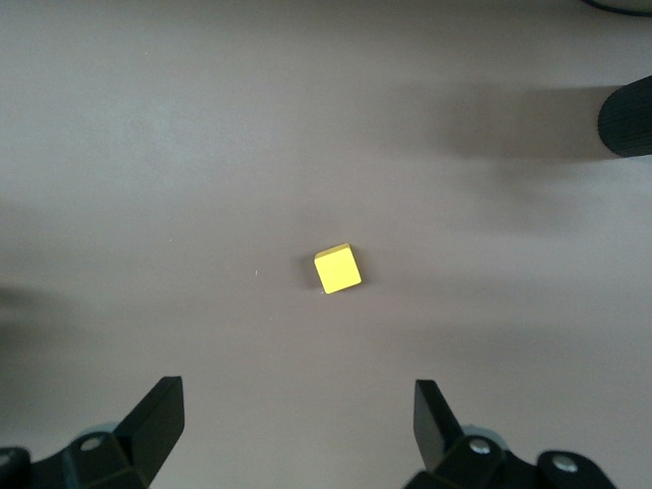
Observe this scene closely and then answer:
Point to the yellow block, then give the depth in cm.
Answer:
(337, 271), 50.9 cm

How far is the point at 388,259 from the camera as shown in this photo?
55.7cm

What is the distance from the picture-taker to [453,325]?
568 mm

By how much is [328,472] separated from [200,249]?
39.3 centimetres

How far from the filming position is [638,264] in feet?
1.806

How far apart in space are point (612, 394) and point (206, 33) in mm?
772

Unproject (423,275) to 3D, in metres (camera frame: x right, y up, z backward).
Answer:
(0.134, -0.042, -0.559)

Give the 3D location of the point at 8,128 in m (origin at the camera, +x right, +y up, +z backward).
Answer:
(-0.444, 0.163, -0.543)

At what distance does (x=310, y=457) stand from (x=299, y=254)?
31.7cm

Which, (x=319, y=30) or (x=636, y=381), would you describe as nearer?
(x=319, y=30)

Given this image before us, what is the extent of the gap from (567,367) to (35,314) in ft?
2.590

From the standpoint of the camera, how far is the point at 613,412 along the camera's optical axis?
58.1 centimetres

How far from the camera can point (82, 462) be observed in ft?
0.324

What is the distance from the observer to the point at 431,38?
516 millimetres

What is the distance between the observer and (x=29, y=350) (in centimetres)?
58.6

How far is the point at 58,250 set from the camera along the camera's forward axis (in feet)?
1.853

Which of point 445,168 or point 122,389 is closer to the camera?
point 445,168

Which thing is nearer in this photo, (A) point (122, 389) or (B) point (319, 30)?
(B) point (319, 30)
